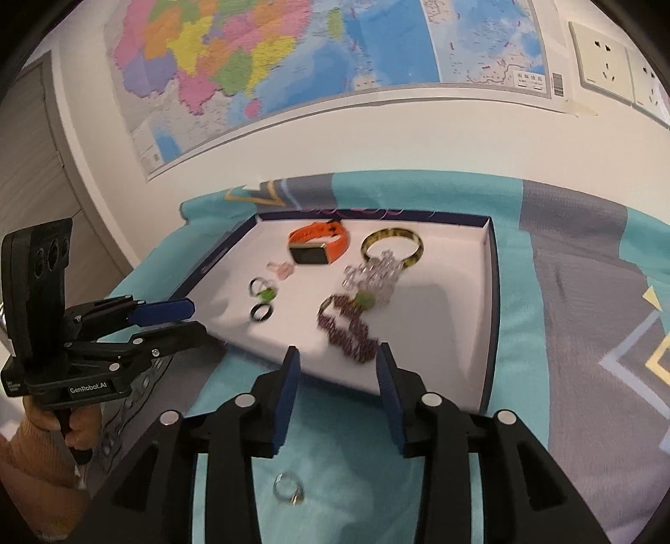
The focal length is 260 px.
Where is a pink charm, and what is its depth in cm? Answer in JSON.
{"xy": [282, 270], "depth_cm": 25.7}
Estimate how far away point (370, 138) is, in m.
0.291
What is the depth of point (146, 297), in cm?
32.0
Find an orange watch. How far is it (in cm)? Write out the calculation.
Pixel: (305, 252)
Opposite edges: (288, 247), (349, 239)
Span in the image = √((349 - 288)² + (247 - 239)²) = 62 px
Actual span ≈ 6.4 cm
Distance from the camera = focal length · actual span / span in the image = 260 · 6.4 / 62 = 26.8 cm
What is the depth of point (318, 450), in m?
0.134
